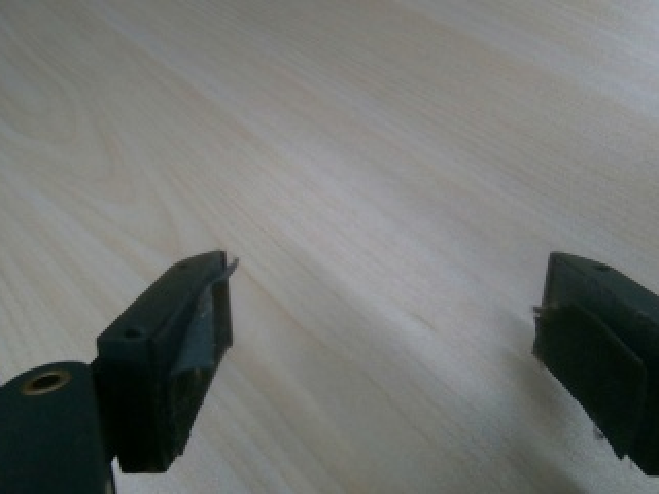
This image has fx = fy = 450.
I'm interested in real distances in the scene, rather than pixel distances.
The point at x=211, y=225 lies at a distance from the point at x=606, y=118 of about 13.3 centimetres.
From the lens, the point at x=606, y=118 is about 14.0 centimetres away.
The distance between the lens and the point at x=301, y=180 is 15.1 centimetres.
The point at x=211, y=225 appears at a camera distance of 14.9 centimetres.
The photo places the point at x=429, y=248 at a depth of 13.2 centimetres.
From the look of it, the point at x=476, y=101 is 15.2 centimetres from the camera.
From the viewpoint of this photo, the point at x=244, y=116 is 16.8 centimetres away.
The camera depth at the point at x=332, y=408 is 11.7 centimetres.
